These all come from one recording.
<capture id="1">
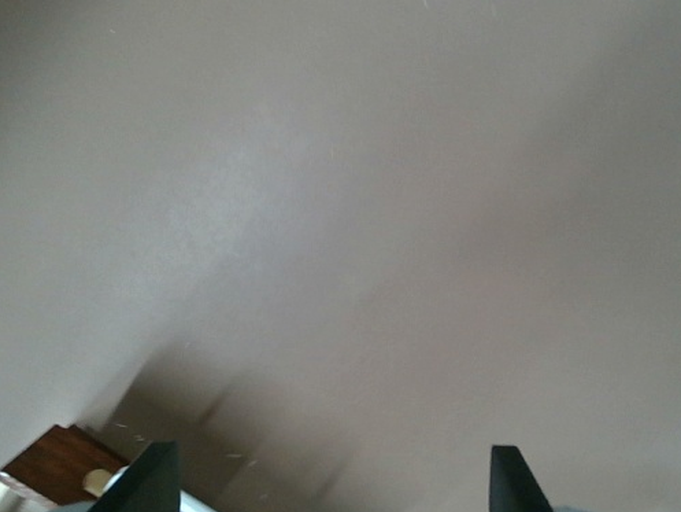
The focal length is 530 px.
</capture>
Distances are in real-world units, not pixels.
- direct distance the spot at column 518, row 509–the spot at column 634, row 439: 59 centimetres
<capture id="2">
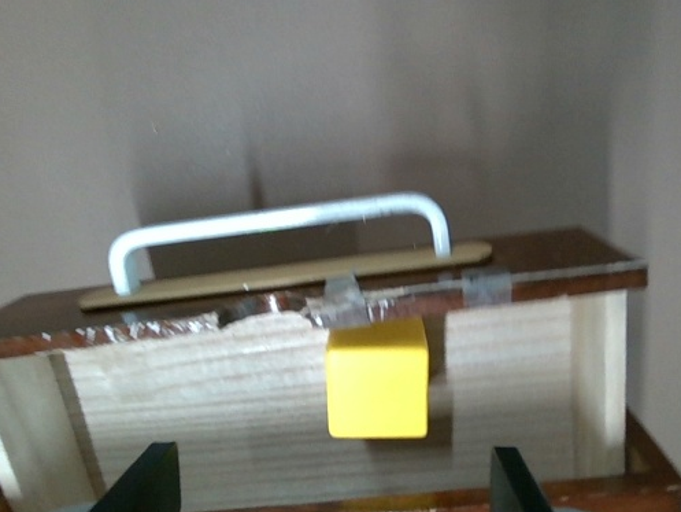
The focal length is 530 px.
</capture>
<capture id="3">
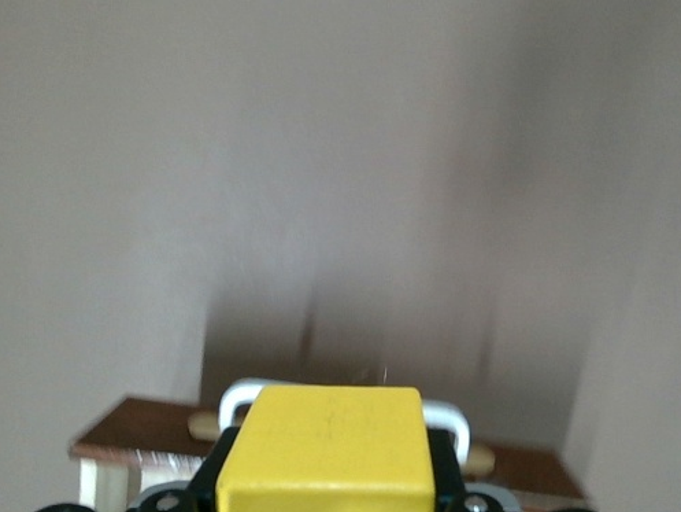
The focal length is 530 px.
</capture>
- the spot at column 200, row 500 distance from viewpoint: 12 centimetres
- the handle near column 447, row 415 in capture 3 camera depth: 34 centimetres
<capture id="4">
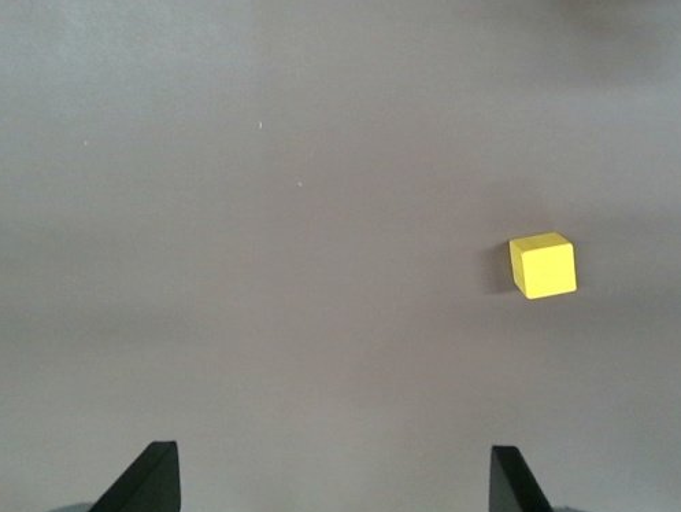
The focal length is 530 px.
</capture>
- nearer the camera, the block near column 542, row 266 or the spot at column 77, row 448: The block near column 542, row 266
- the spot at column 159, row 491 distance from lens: 14 centimetres
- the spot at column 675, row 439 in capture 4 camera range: 59 centimetres
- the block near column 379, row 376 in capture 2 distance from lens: 26 centimetres
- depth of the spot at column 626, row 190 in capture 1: 53 centimetres
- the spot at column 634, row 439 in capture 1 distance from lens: 59 centimetres
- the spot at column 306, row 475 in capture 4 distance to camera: 63 centimetres
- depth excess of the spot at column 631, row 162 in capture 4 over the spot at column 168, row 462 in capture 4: 36 centimetres
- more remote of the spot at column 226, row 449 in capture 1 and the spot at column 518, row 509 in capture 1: The spot at column 226, row 449 in capture 1
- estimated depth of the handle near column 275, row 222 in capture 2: 25 centimetres
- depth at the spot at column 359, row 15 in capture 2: 37 centimetres
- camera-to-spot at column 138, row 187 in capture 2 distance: 42 centimetres
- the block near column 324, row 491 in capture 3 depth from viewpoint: 12 centimetres
